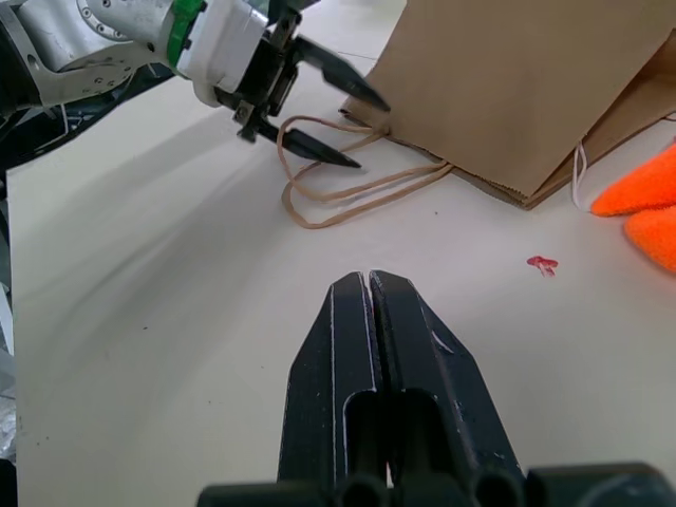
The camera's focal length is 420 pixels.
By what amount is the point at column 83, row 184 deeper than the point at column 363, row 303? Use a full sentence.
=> In this image, the point at column 83, row 184 is behind the point at column 363, row 303 by roughly 336 millimetres.
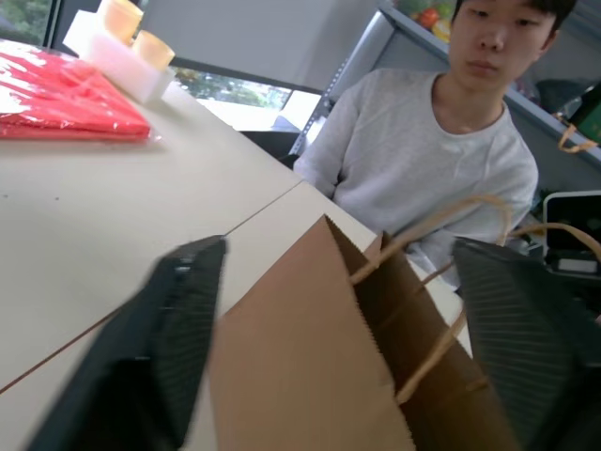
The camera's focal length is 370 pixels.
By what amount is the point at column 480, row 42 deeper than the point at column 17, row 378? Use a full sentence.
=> In this image, the point at column 480, row 42 is behind the point at column 17, row 378 by roughly 373 millimetres.
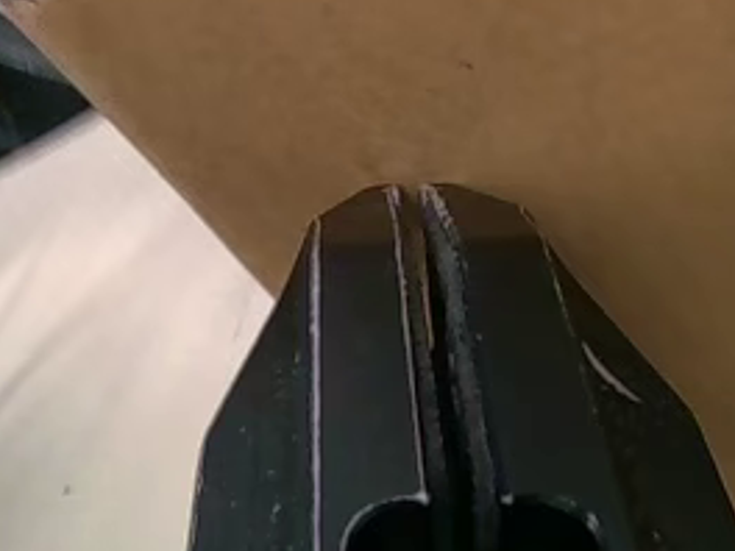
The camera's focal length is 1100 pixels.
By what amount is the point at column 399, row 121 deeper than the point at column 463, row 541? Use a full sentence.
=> In this image, the point at column 399, row 121 is behind the point at column 463, row 541 by roughly 26 millimetres.
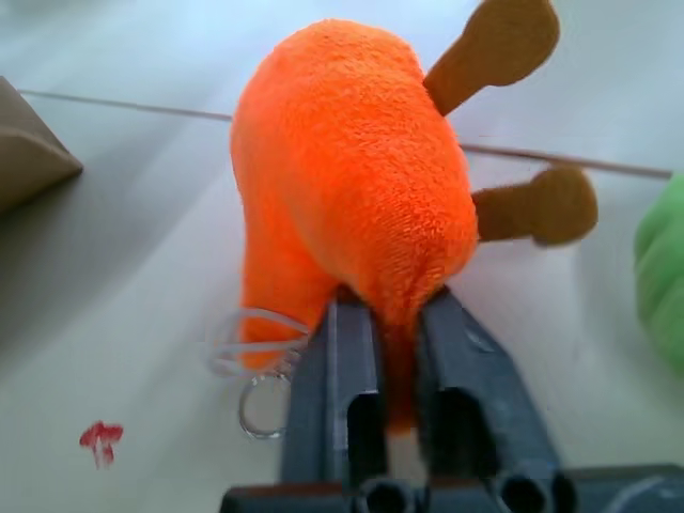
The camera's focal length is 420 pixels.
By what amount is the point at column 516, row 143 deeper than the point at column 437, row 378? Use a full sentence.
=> In this image, the point at column 516, row 143 is behind the point at column 437, row 378 by roughly 72 millimetres.
